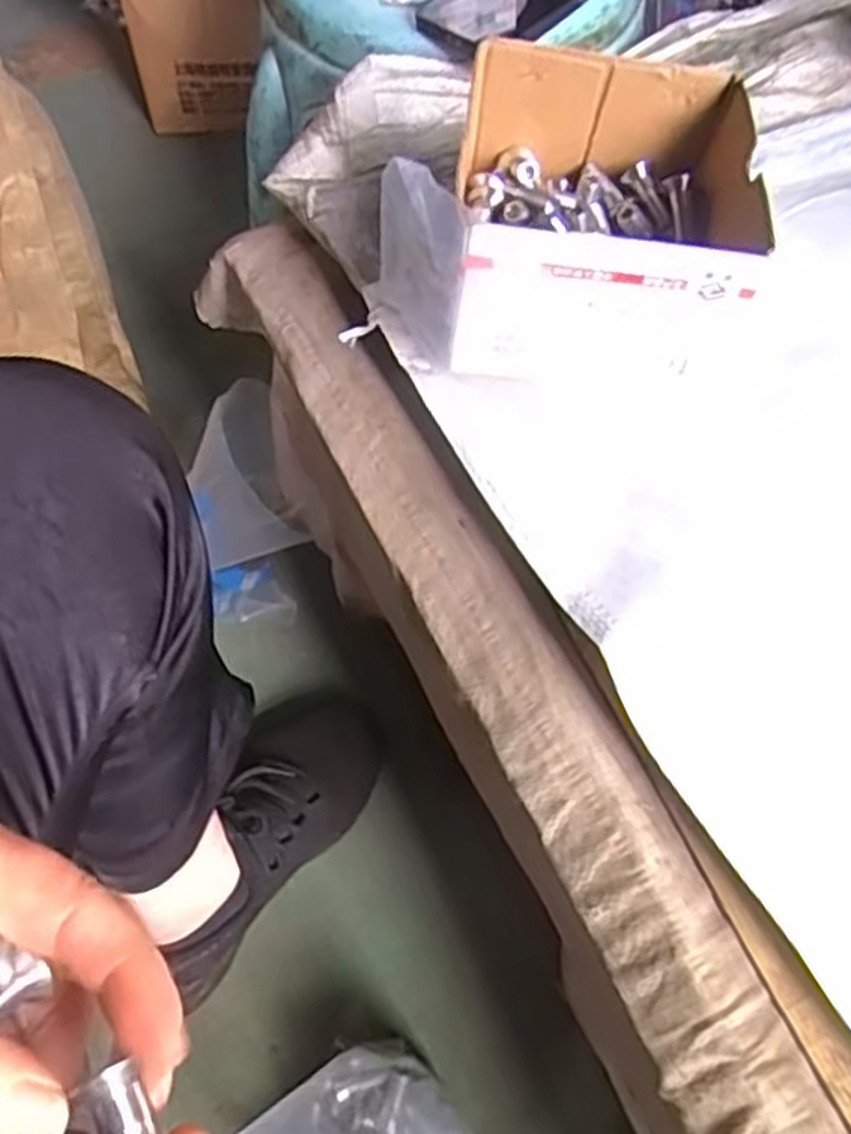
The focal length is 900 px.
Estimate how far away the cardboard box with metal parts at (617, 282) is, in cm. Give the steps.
Edge pixels: (606, 56), (606, 379)
Real span ≈ 15.6 cm
Apparent span = 379 - 56 = 323 px
Distance from the camera = focal length × real span / apparent span = 900 × 15.6 / 323 = 43.5 cm
